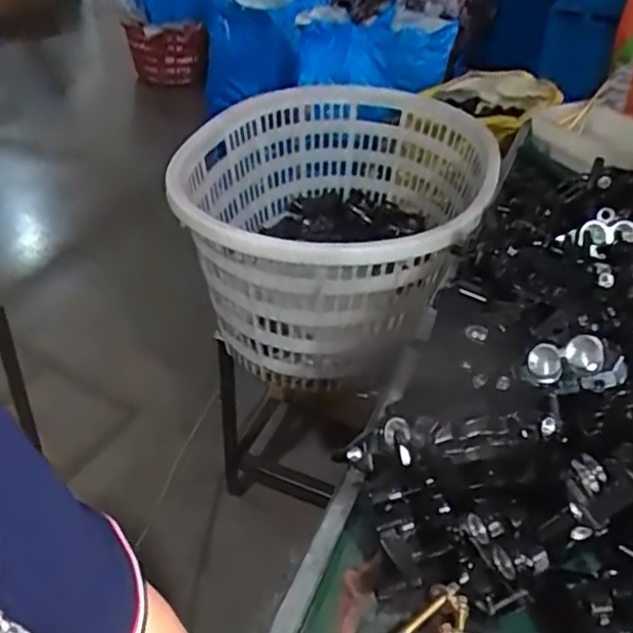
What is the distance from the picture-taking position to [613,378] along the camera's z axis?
0.52 meters

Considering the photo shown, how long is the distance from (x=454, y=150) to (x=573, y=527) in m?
1.01

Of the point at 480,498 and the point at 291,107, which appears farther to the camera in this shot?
the point at 291,107

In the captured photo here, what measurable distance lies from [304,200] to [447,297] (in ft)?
2.53

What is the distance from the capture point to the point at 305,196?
1.47 metres

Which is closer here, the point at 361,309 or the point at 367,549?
the point at 367,549

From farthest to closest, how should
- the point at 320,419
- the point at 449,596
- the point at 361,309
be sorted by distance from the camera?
the point at 320,419, the point at 361,309, the point at 449,596

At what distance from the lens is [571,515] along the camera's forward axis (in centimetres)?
47.2

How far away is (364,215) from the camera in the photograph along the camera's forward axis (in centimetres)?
144.7

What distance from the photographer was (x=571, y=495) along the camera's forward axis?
49.4 cm

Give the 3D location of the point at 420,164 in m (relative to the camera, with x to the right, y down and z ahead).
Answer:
(0.222, -0.325, 1.402)

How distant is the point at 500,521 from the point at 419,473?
81 millimetres

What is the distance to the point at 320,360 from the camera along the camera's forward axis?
3.348ft

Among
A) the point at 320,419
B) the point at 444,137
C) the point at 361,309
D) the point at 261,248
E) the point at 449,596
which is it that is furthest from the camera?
the point at 320,419

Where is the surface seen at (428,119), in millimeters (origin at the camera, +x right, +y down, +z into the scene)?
(233, -410, 1364)

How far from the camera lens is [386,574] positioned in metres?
0.52

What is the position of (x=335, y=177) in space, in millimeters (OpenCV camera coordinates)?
(43, -315, 1482)

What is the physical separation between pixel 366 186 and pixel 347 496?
1041 mm

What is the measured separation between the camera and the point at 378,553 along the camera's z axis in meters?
0.53

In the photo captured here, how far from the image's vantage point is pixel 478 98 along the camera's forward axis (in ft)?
5.96

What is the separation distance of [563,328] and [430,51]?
1323 mm

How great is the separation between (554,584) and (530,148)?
0.94 m

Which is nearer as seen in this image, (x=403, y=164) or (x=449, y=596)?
(x=449, y=596)
